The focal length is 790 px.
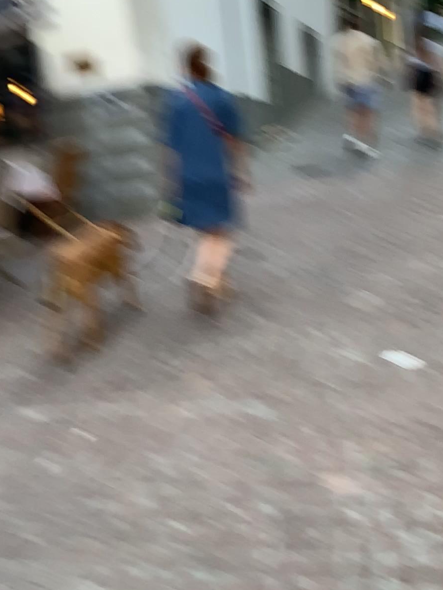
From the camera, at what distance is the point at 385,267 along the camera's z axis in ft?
14.8

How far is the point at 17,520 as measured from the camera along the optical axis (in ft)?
8.74

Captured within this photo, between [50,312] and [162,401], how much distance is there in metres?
0.95

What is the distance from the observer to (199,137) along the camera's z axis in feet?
14.7

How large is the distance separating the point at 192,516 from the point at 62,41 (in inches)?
115

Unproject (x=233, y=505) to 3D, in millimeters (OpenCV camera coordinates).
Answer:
(37, 685, 2609)

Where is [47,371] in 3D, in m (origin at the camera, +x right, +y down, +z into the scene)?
(-0.85, 0.38, 3.87)

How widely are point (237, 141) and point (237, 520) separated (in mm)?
2727

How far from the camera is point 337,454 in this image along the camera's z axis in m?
2.86

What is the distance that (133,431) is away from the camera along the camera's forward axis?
324 cm

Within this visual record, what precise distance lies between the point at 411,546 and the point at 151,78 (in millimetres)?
3366

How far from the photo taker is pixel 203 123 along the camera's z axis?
4538mm

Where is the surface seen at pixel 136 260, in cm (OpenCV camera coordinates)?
(-53, -22, 494)

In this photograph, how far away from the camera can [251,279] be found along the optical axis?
4635 mm

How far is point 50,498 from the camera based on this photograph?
2783mm

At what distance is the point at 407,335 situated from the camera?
3861 mm
